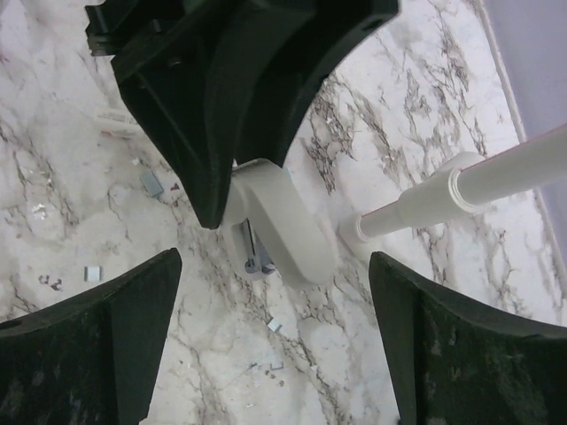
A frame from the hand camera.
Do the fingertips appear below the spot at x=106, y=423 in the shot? No.
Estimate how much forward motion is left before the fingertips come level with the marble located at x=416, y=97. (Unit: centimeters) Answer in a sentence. It's 34.0 cm.
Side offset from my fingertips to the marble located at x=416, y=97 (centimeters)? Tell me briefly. About 18.4 cm to the right.
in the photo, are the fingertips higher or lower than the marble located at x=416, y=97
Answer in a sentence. In the photo, the fingertips appear lower than the marble located at x=416, y=97.
